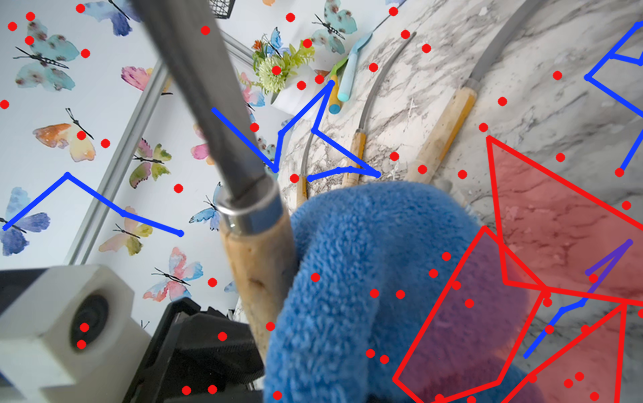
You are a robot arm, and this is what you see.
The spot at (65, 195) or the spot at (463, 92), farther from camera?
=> spot at (65, 195)
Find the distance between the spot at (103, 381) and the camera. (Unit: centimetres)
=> 10.5
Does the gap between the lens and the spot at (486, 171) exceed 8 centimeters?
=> Yes
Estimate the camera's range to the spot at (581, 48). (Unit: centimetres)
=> 16.5
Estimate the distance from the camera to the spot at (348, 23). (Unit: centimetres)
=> 53.2
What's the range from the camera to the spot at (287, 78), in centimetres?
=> 49.8
